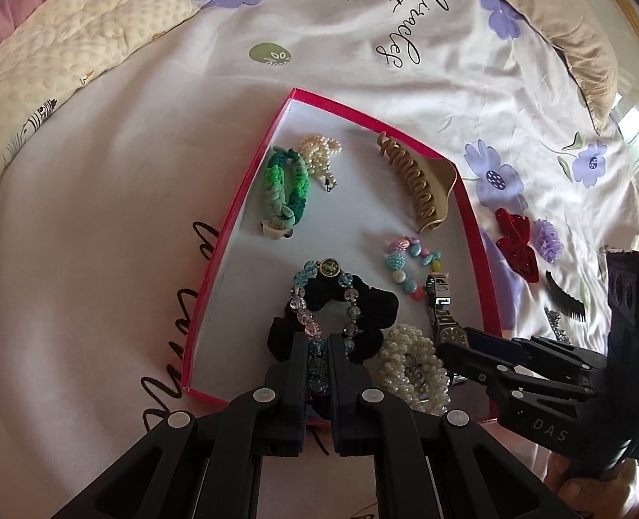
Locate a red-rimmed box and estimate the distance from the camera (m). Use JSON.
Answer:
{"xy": [212, 263], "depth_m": 0.124}

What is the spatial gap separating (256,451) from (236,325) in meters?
0.084

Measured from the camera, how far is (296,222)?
0.600 ft

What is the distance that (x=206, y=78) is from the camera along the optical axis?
0.243 m

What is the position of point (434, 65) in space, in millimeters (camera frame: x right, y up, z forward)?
(198, 338, 366)

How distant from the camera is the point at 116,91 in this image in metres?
0.187

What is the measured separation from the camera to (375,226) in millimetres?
222

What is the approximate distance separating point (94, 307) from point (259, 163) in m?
0.140

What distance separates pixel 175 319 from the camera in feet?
0.417

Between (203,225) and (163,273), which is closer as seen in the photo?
(163,273)

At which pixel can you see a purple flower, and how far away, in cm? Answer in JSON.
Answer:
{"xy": [548, 241], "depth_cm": 33.9}

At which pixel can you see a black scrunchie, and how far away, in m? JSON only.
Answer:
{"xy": [374, 304], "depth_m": 0.156}

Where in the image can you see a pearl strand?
(320, 153)

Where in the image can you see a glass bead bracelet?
[298, 303]

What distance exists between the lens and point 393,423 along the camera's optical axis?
64 mm

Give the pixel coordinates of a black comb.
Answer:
[566, 297]

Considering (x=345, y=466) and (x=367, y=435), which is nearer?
(x=367, y=435)

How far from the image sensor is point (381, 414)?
0.068m

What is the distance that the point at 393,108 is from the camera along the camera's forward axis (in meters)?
0.330

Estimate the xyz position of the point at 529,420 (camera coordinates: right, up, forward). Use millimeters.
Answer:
(98, -73, 84)

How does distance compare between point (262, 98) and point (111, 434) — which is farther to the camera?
point (262, 98)

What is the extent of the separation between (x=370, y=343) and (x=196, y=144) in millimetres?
193

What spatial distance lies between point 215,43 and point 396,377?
421 millimetres
